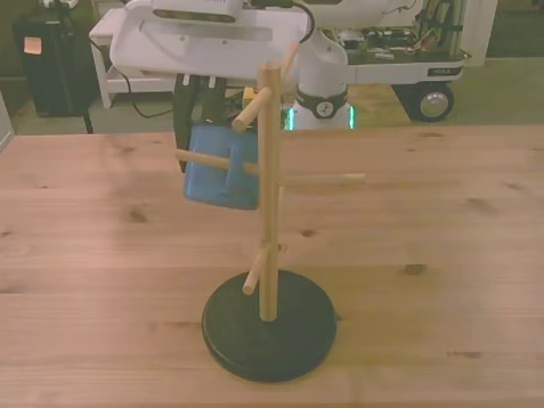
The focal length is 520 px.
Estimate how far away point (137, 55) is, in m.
0.550
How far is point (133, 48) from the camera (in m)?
0.551
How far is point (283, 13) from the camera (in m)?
0.533
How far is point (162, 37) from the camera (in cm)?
54.8
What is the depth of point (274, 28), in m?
0.532
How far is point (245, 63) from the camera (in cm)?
53.0
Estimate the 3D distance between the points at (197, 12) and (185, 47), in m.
0.039
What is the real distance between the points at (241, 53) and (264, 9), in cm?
5.2
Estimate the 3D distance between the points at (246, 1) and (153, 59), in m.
0.114
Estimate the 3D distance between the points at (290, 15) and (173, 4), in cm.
12.3
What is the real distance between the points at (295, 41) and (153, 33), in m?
0.150
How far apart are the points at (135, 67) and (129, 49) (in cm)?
2.5
